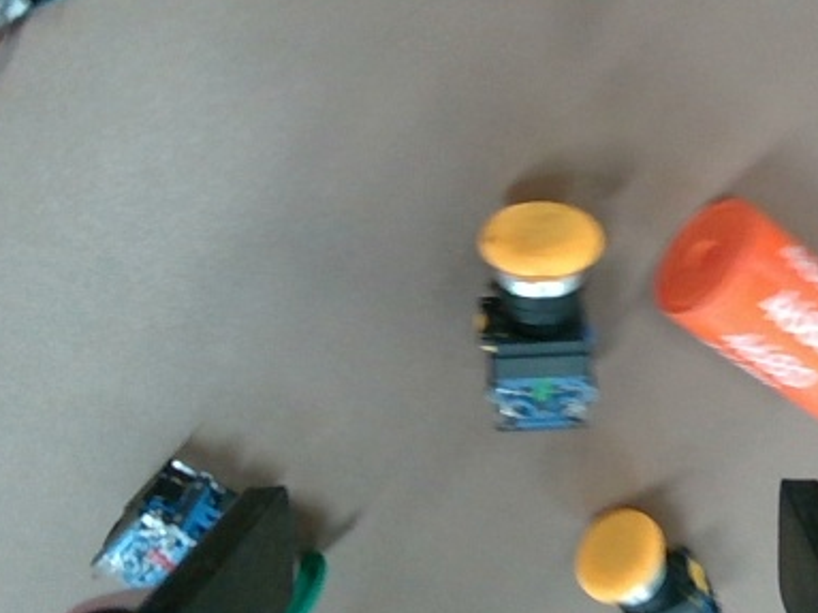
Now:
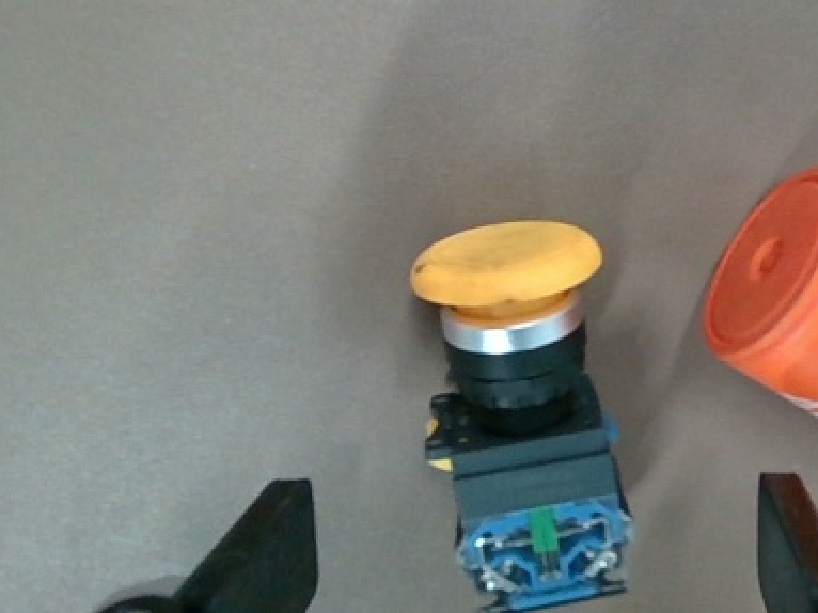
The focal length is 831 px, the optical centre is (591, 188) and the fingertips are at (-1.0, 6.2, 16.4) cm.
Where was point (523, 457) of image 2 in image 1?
[535, 350]
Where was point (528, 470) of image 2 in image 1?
[538, 358]
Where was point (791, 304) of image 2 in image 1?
[710, 291]
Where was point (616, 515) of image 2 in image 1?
[589, 388]
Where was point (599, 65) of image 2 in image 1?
[617, 111]
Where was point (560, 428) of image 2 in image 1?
[561, 337]
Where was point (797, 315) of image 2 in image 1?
[713, 298]
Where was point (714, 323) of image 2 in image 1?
[663, 289]
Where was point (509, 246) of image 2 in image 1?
[544, 230]
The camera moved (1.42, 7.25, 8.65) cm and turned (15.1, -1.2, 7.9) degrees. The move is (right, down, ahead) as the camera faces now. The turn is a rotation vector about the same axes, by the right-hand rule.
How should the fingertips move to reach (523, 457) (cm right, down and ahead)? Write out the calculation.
Match in image 1: (535, 350)
Lens distortion: small
Without the rotation = (535, 350) rotated by (-15.1, 1.2, -7.9) degrees = (589, 600)
Disparity in y = 600 - 457 = 143 px
Pixels from centre = 600 - 188 = 412 px
Depth = (focal length * move down - pixels from centre * move ahead) / disparity = (831 * 7.25 - 412 * 8.65) / 143 = (6024.75 - 3563.8) / 143 = 2460.95 / 143 = 17.2 cm
Right of the camera = (x - centre x) * depth / focal length = (523 - 591) * 17.2 / 831 = -1.4 cm
Down from the camera = (y - centre y) * depth / focal length = (457 - 188) * 17.2 / 831 = 5.6 cm
From the fingertips = (right, down, depth) - fingertips = (-1.4, 5.6, 17.2) - (-1.0, 6.2, 16.4) = (-0.4, -0.6, 0.8) cm
If I closed now, would that point be between the fingertips? maybe
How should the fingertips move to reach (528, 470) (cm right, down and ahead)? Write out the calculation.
Match in image 1: (538, 358)
Lens distortion: small
Without the rotation = (538, 358) rotated by (-15.1, 1.2, -7.9) degrees = (593, 610)
Disparity in y = 610 - 470 = 140 px
Pixels from centre = 610 - 188 = 422 px
Depth = (focal length * move down - pixels from centre * move ahead) / disparity = (831 * 7.25 - 422 * 8.65) / 140 = (6024.75 - 3650.3) / 140 = 2374.45 / 140 = 17.0 cm
Right of the camera = (x - centre x) * depth / focal length = (528 - 591) * 17.0 / 831 = -1.3 cm
Down from the camera = (y - centre y) * depth / focal length = (470 - 188) * 17.0 / 831 = 5.8 cm
From the fingertips = (right, down, depth) - fingertips = (-1.3, 5.8, 17.0) - (-1.0, 6.2, 16.4) = (-0.3, -0.4, 0.6) cm
If I closed now, would that point be between the fingertips? maybe
